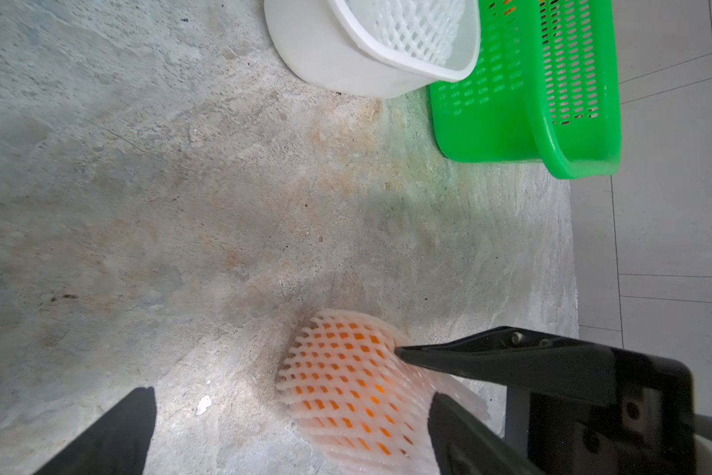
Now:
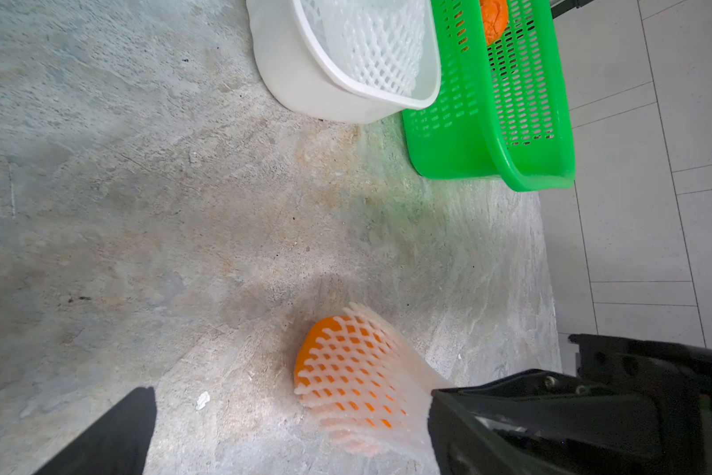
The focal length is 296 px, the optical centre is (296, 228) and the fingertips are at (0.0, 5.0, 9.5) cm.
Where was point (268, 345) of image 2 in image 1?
[275, 344]
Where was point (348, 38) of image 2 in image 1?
out of view
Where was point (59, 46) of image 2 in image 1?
out of view
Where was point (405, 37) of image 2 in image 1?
out of view
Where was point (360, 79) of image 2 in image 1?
[388, 44]
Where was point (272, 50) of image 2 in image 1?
[285, 9]
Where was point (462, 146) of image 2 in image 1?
[496, 125]
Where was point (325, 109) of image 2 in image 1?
[346, 80]
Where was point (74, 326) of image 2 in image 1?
[59, 328]
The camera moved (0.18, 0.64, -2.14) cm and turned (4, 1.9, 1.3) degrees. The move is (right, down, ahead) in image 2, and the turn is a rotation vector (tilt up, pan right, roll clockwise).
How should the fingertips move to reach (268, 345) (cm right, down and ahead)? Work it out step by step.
In image 1: (275, 344)
Lens distortion: small
Corrected for the turn = (275, 344) rotated by (-4, -1.9, -1.3) degrees = (267, 370)
Disparity in y = 370 - 345 = 25 px
Pixels from centre = 370 - 228 = 142 px
Depth = (focal length × move down - pixels from centre × move ahead) / disparity = (296 × 0.64 - 142 × (-2.14)) / 25 = (189.44 - (-303.88)) / 25 = 493.32 / 25 = 19.7 cm
Right of the camera ≈ -1.8 cm
Down from the camera ≈ 7.2 cm
From the fingertips = (right, down, depth) - fingertips = (-1.8, 7.2, 19.7) - (0.0, 5.0, 9.5) = (-1.8, 2.2, 10.2) cm
Would the fingertips close on that exact spot? no
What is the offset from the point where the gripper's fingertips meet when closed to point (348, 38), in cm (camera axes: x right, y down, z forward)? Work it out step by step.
In image 1: out of view, so can't triangulate
Depth by eye ≈ 20.0 cm
Right of the camera ≈ 3.5 cm
Down from the camera ≈ -12.0 cm
From the fingertips = (right, down, depth) - fingertips = (3.5, -12.0, 20.0) - (0.0, 5.0, 9.5) = (3.5, -17.0, 10.5) cm
Would the fingertips close on that exact spot? no
